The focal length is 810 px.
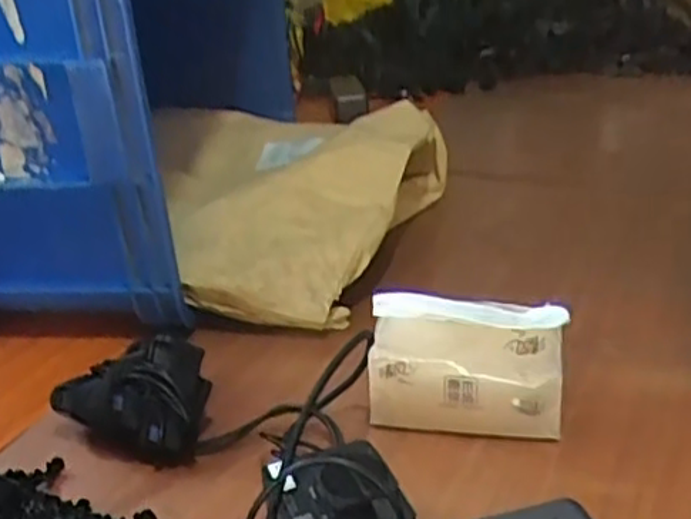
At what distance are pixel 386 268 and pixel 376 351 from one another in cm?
33.0

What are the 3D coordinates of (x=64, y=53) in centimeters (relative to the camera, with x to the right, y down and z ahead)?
(-21.9, -16.1, 62.8)

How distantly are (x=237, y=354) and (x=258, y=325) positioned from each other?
3.4 centimetres

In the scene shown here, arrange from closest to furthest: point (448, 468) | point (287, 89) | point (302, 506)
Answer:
point (302, 506)
point (448, 468)
point (287, 89)

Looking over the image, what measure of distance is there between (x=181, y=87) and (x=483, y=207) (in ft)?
1.899

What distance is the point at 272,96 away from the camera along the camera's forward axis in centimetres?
128.7

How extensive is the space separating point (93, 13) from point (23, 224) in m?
0.198

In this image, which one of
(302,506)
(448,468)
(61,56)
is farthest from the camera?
(61,56)

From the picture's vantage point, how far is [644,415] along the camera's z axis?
587 mm

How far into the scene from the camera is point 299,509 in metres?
0.466

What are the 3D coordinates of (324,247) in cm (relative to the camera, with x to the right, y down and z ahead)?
(-2.0, -1.1, 74.2)

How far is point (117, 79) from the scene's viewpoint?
628 millimetres

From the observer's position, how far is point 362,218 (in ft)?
2.583

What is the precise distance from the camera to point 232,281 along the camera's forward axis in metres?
0.719

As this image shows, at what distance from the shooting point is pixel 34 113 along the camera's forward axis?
663mm

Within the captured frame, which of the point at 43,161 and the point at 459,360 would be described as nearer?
the point at 459,360

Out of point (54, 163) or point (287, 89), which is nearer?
point (54, 163)

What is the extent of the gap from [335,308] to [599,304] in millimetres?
232

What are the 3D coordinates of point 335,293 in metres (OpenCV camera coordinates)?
(-0.009, 0.030, 0.716)

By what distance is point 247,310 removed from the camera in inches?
28.56

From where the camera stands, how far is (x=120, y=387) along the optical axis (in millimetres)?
563

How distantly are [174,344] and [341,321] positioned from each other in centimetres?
18.8

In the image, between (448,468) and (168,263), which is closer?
(448,468)
